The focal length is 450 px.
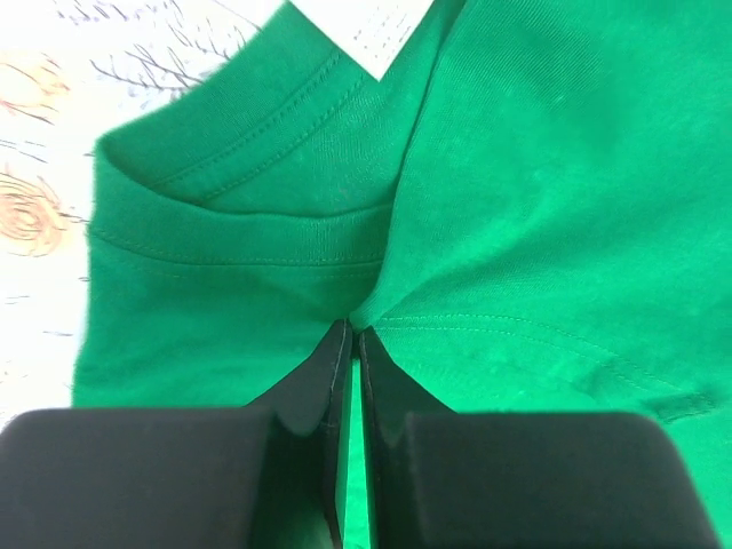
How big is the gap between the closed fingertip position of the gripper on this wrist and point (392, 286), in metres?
0.020

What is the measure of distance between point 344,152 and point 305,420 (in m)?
0.081

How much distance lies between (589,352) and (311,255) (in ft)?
0.396

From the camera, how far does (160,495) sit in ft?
0.096

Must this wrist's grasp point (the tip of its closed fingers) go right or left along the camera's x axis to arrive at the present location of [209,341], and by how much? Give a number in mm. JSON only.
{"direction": "left", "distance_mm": 49}

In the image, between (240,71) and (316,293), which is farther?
(316,293)

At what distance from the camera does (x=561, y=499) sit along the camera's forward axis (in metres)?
0.029

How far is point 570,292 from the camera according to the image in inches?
6.30

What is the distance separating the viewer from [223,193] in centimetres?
13.0

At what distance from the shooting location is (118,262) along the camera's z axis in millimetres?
129

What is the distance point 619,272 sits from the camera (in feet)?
0.514

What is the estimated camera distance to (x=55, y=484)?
0.098 feet

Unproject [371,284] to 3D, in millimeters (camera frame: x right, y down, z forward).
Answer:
(5, 2, 152)

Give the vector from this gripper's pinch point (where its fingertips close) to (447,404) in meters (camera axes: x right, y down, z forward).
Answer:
(0.039, 0.034, 0.036)

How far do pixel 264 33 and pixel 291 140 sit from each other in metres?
0.027

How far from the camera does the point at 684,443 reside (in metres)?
0.211

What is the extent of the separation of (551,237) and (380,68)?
78 millimetres

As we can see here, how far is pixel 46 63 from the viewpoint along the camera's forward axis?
0.367 feet

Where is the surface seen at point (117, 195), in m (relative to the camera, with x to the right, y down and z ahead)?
(-0.065, -0.023, 0.121)

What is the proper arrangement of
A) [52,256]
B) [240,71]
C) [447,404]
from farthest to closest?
[447,404], [52,256], [240,71]

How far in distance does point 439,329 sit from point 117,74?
126 mm

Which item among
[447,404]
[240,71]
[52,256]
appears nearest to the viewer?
[240,71]

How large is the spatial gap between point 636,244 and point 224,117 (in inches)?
5.41

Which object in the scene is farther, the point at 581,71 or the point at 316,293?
the point at 316,293

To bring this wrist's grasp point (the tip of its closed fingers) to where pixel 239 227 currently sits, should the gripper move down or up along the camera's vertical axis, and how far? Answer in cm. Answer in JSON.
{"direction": "up", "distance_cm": 3.3}

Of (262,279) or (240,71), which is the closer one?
(240,71)

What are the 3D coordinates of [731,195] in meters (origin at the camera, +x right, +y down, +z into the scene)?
(0.121, -0.027, 0.143)
